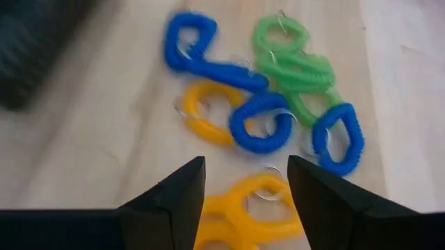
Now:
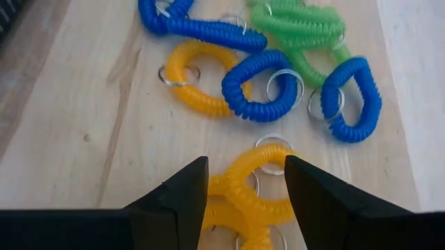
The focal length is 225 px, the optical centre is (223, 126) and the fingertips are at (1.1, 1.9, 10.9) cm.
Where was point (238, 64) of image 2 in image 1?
[243, 102]
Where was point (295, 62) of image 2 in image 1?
[292, 103]
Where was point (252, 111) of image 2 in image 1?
[253, 143]
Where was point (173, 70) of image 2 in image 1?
[187, 102]
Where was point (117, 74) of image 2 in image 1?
[139, 102]
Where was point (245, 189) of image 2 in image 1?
[241, 210]
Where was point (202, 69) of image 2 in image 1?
[212, 103]
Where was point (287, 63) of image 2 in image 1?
[285, 104]
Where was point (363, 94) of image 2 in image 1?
[349, 134]
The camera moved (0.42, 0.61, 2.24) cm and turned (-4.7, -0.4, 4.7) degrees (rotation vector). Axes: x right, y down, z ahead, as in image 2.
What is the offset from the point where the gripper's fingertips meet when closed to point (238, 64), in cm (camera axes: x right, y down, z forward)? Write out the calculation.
Match in image 1: (243, 102)
Lens distortion: small
Without the rotation = (243, 102) rotated by (4.7, 0.4, -4.7) degrees = (242, 81)
Shift in y = 81 - 64 = 17 px
Pixels from centre = 81 - 126 = -45 px
Depth = (focal length · move down - pixels from centre · move ahead) / shift = (225 · 0.61 - (-45) · 2.24) / 17 = (137.25 - (-100.8)) / 17 = 238.05 / 17 = 14.0 cm
Right of the camera = (x - centre x) · depth / focal length = (238 - 223) · 14.0 / 225 = 0.9 cm
Down from the camera = (y - centre y) · depth / focal length = (64 - 126) · 14.0 / 225 = -3.9 cm
Offset = (right, down, depth) - fingertips = (0.9, -3.9, 14.0) - (1.1, 1.9, 10.9) = (-0.2, -5.8, 3.1) cm
Would closing now pinch that exact spot? no
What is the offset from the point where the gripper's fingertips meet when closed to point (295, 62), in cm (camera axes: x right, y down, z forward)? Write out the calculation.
Match in image 1: (292, 103)
Lens distortion: small
Without the rotation = (292, 103) rotated by (4.7, 0.4, -4.7) degrees = (292, 78)
Shift in y = 78 - 62 = 16 px
Pixels from centre = 78 - 126 = -48 px
Depth = (focal length · move down - pixels from centre · move ahead) / shift = (225 · 0.61 - (-48) · 2.24) / 16 = (137.25 - (-107.52)) / 16 = 244.77 / 16 = 15.3 cm
Right of the camera = (x - centre x) · depth / focal length = (295 - 223) · 15.3 / 225 = 4.9 cm
Down from the camera = (y - centre y) · depth / focal length = (62 - 126) · 15.3 / 225 = -4.4 cm
Offset = (right, down, depth) - fingertips = (4.9, -4.4, 15.3) - (1.1, 1.9, 10.9) = (3.8, -6.3, 4.4) cm
Would closing now pinch that exact spot? no
